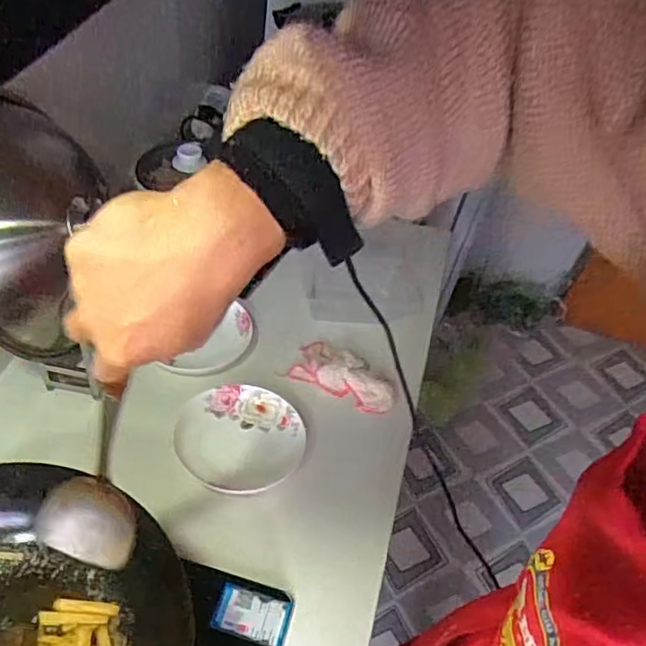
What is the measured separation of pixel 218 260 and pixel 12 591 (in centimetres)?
46.2

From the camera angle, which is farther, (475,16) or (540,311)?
(540,311)

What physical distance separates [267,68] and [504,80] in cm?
12.0

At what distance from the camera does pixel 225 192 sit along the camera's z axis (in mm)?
303

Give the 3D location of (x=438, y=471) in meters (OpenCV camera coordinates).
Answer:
(0.352, 0.474, 1.865)

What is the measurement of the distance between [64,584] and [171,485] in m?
0.264

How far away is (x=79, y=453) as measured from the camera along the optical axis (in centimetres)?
80.9

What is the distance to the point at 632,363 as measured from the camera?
7.635 ft

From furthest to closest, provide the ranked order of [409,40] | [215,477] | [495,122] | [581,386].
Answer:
[581,386]
[215,477]
[495,122]
[409,40]

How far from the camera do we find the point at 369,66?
307 millimetres

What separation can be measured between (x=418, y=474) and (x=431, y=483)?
0.051 m

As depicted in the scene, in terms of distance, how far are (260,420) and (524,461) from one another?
1.390 meters

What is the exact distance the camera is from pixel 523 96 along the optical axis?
13.78 inches

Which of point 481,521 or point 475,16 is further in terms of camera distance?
point 481,521

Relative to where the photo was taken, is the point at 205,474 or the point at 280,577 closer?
the point at 280,577

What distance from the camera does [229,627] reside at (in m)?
0.598

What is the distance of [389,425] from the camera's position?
2.869 ft

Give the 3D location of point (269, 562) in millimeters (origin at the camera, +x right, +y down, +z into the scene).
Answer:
(-66, 298, 696)

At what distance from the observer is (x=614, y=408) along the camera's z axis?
2.228 metres

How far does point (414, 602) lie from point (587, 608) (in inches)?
53.43

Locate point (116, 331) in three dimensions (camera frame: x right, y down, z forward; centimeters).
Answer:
(-11.5, 0.6, 32.0)

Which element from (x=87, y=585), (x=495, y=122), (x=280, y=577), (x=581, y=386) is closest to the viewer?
(x=495, y=122)

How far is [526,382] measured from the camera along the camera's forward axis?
2218 mm
